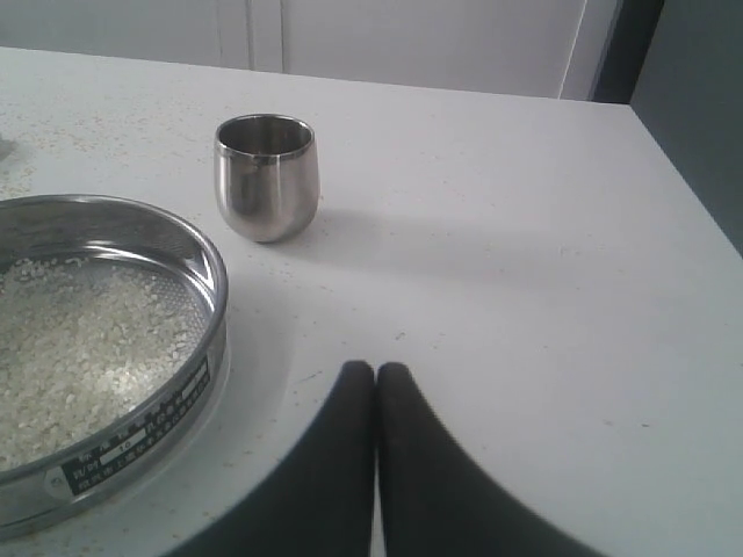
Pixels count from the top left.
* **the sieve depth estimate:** 37 cm.
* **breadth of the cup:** 7 cm.
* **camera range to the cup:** 37 cm.
